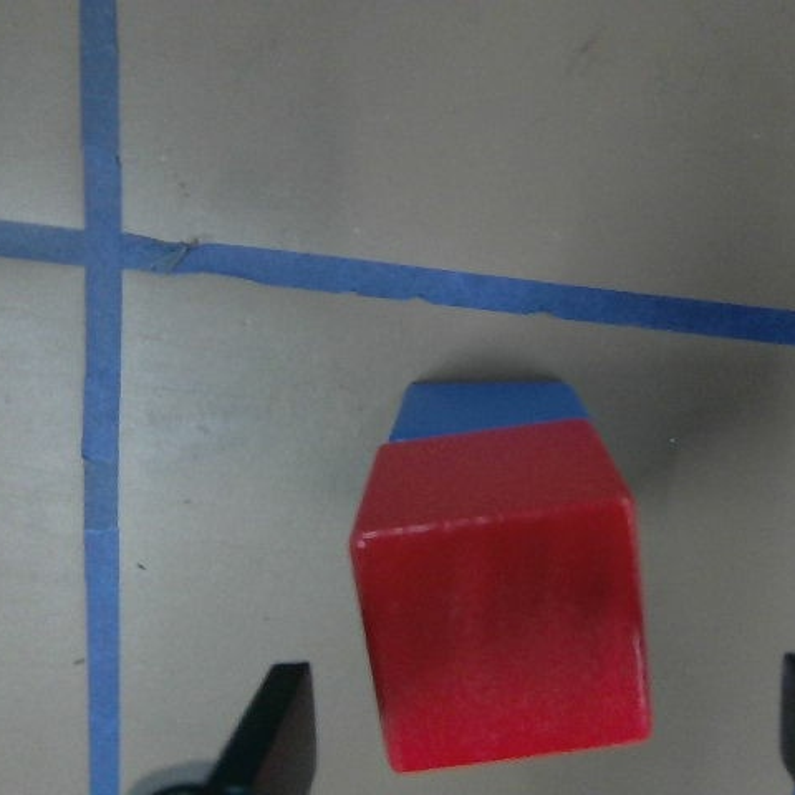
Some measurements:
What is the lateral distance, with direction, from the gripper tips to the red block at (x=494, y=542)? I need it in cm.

1.0 left

